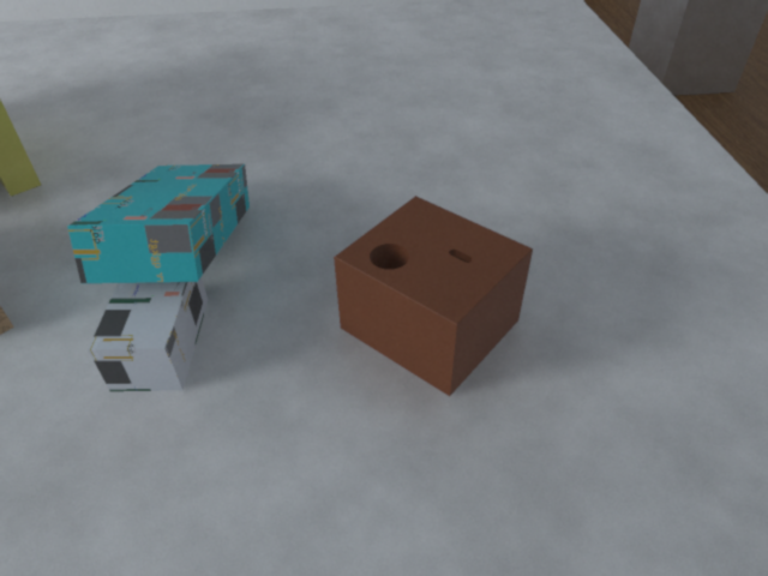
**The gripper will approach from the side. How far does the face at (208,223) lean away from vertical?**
0 deg

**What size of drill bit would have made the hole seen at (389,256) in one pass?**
2.4 centimeters

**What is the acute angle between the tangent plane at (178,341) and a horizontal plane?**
90 deg

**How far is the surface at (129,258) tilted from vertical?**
20 deg

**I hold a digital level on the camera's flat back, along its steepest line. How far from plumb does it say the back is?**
44 deg

